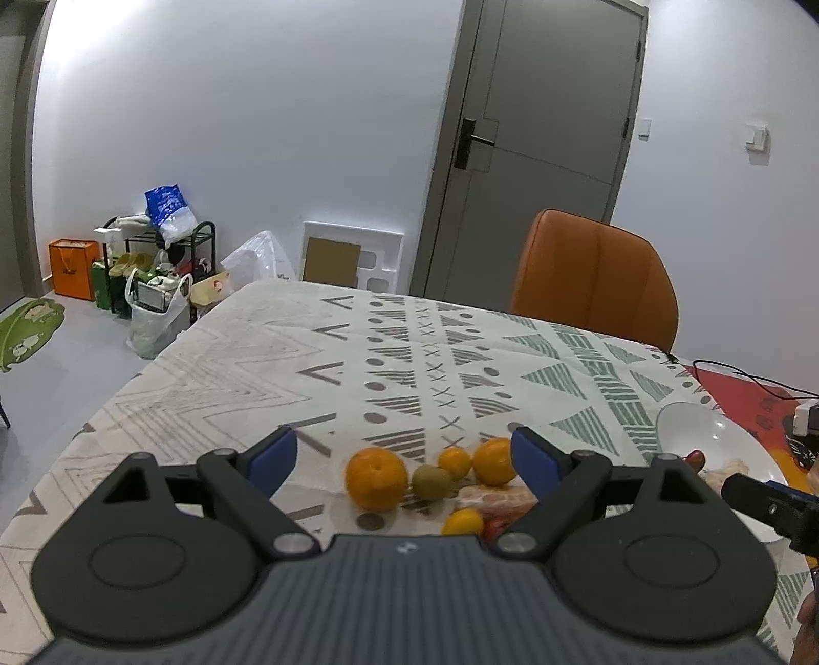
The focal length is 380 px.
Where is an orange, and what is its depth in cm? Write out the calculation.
Location: (376, 481)
Endpoints: (345, 479), (408, 479)
Size in the image = 408 - 345 = 63 px
Physical size: about 3.9 cm
Depth = focal length * physical size / size in the image = 380 * 3.9 / 63 = 23.5 cm
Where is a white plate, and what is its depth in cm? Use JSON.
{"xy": [686, 425], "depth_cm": 32.7}
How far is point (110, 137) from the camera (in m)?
1.35
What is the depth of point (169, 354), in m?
0.33
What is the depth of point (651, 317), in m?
0.78
